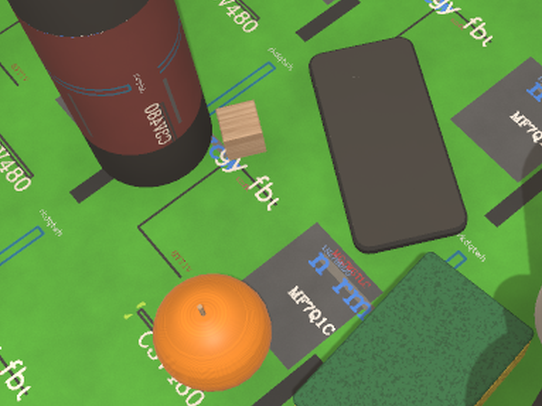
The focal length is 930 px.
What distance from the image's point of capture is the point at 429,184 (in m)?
0.553

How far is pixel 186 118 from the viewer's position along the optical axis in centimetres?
54.2

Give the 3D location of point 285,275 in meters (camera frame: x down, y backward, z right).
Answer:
(0.042, -0.545, 0.009)

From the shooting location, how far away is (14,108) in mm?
619

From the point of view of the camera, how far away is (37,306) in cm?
55.3

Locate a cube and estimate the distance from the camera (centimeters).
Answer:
(241,130), 56.5 centimeters

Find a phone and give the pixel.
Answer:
(387, 146)

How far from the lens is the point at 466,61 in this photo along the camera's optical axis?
0.600m

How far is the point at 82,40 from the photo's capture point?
451 mm

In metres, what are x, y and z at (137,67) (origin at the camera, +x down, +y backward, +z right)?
(-0.068, -0.480, -0.066)

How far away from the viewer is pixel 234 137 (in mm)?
563

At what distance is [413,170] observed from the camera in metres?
0.558
